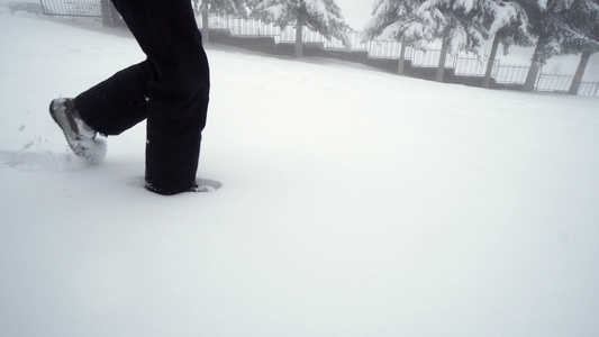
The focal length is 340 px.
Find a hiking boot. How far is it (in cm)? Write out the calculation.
Position in the image: (76, 130)
Edges: (54, 100), (99, 160)
Apparent size = √((99 - 54)² + (160 - 100)²) = 75 px
True size ≈ 28.0 cm
Depth = focal length × true size / apparent size = 340 × 28.0 / 75 = 126.9 cm
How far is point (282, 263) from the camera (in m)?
1.096
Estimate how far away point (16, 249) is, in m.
1.058
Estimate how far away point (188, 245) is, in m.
1.108
